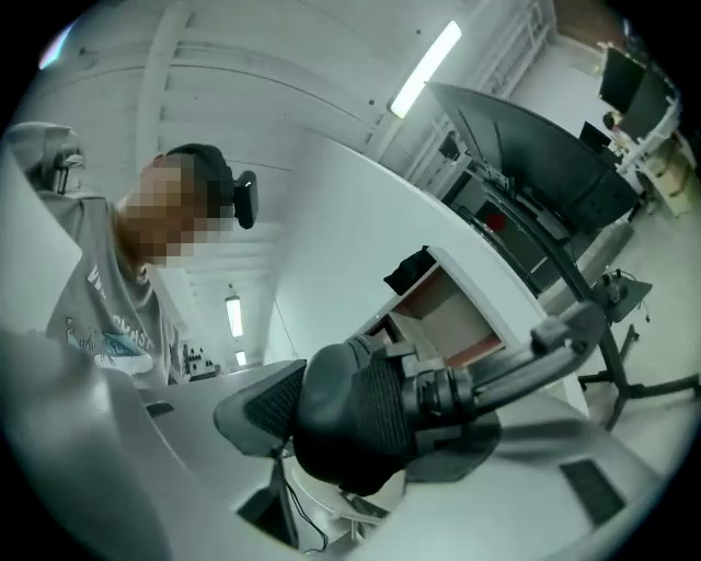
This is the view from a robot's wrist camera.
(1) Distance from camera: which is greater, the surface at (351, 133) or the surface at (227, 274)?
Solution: surface at (227, 274)
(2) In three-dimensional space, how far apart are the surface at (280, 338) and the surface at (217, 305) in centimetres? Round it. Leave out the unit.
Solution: 121
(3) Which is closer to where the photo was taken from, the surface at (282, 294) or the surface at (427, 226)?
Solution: surface at (427, 226)
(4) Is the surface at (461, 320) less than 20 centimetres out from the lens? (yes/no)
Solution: No.
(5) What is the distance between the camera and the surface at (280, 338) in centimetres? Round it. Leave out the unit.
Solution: 218
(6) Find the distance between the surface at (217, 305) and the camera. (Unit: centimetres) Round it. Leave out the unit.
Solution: 222
